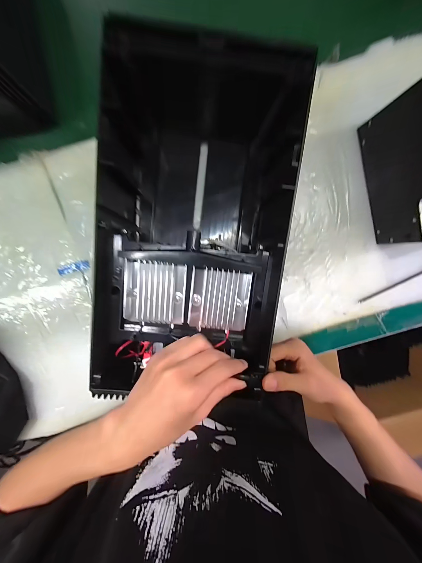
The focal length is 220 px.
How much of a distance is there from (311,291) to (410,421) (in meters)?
1.04

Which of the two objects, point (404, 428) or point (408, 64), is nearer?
point (408, 64)

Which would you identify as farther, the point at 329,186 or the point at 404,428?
the point at 404,428

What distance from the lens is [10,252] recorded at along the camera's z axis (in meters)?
0.33

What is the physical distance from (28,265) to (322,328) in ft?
1.62

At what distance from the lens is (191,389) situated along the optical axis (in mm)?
176

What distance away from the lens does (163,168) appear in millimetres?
322

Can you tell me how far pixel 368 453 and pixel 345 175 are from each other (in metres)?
0.39

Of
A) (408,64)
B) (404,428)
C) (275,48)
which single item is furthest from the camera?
(404,428)

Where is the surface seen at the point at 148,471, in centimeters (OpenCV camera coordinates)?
(-6.9, 21.0, 23.0)

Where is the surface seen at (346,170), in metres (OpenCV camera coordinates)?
(0.208, -0.169, 0.347)

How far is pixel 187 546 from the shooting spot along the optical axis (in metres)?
0.30

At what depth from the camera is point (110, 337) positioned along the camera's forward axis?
0.26m

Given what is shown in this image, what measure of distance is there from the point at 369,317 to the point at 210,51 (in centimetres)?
42.6

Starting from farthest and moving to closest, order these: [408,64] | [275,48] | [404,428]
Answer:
[404,428], [408,64], [275,48]

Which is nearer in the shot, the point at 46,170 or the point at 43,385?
the point at 46,170

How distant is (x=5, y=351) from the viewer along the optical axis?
344 mm

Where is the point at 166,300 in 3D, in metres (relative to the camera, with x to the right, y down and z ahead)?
(-0.056, 0.024, 0.265)

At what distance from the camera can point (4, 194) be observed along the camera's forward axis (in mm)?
323

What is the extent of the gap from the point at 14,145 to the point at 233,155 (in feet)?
1.06

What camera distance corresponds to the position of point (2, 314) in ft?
1.11

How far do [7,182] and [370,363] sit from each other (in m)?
1.27

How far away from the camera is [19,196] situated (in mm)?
324
